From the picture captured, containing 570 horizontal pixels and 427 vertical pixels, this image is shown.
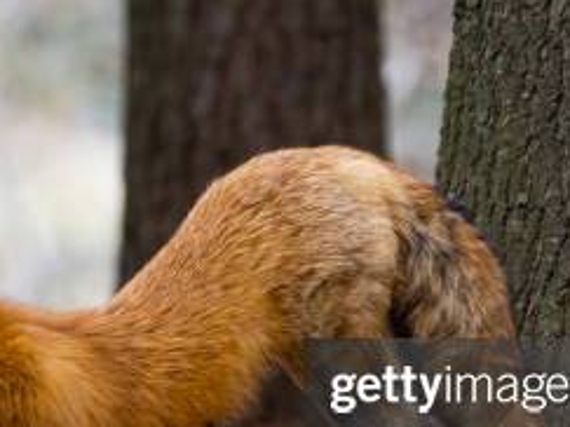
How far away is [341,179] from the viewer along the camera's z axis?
11441mm

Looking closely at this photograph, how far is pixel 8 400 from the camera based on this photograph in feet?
36.6

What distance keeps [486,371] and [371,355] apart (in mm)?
347

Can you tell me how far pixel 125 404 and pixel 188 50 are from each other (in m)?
8.28

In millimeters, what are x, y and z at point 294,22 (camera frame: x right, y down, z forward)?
(48, -983, 19473)

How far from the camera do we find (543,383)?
38.2 feet

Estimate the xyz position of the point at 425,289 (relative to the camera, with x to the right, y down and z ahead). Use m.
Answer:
(0.42, 0.23, 11.25)

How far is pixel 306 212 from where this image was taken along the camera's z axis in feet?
37.3

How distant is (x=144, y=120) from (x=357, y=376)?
8.27m

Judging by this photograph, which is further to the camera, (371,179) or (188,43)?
(188,43)

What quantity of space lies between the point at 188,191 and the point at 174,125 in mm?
380

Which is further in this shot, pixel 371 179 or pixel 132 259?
pixel 132 259

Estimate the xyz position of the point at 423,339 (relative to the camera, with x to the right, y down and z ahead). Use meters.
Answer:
(0.42, 0.38, 11.38)

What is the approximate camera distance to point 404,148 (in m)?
34.2

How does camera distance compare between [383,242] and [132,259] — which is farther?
[132,259]

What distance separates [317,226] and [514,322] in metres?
0.75

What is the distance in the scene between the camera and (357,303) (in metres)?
11.2

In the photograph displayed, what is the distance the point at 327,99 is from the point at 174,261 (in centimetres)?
795

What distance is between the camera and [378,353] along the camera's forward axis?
11.3 m

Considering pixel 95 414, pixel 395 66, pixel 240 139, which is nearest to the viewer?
pixel 95 414

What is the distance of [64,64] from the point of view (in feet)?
118

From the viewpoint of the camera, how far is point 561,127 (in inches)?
456

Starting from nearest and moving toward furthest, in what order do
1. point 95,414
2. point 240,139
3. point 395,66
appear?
point 95,414 < point 240,139 < point 395,66
